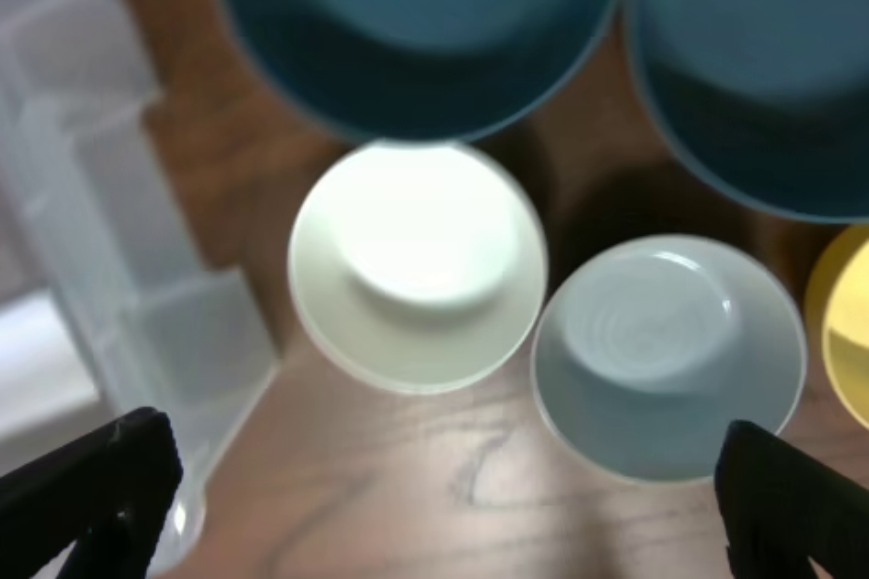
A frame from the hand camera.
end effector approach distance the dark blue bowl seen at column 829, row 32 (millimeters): 220
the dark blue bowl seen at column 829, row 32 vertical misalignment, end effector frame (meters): up by 0.05
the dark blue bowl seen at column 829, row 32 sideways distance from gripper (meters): right by 0.18
